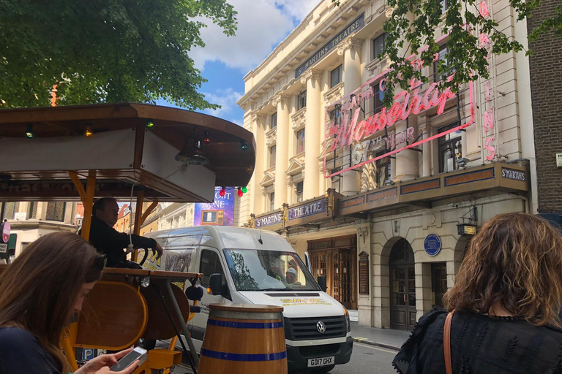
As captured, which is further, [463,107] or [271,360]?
[463,107]

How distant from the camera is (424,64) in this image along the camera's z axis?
981 cm

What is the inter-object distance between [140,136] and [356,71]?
60.7ft

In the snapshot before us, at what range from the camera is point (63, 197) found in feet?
23.9

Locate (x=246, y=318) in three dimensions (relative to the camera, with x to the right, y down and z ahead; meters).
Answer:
(-0.33, 1.28, 4.46)

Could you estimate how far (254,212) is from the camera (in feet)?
102

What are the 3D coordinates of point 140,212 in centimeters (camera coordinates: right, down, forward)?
(-209, 38, 689)

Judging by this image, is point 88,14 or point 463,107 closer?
point 88,14

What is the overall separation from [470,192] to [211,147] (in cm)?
1084

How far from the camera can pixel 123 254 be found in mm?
5496

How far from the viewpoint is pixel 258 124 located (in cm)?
3259

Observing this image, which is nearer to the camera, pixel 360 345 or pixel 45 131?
pixel 45 131

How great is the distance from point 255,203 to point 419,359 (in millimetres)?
29564

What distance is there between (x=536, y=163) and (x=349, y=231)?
31.0ft

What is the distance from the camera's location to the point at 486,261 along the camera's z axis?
6.19 ft

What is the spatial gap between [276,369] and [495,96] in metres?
13.2

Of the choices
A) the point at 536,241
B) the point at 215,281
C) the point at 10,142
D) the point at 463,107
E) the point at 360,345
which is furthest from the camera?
the point at 463,107

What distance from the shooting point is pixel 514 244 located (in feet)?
6.06

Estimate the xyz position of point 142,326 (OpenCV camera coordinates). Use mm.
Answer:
(-1399, 1407, 4652)

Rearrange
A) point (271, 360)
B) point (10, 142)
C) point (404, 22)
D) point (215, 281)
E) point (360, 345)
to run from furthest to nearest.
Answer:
point (360, 345) > point (404, 22) > point (215, 281) > point (10, 142) > point (271, 360)

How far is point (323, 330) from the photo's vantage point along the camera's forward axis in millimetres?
6969

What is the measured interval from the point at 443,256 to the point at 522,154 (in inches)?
164

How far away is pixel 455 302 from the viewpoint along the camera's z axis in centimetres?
191
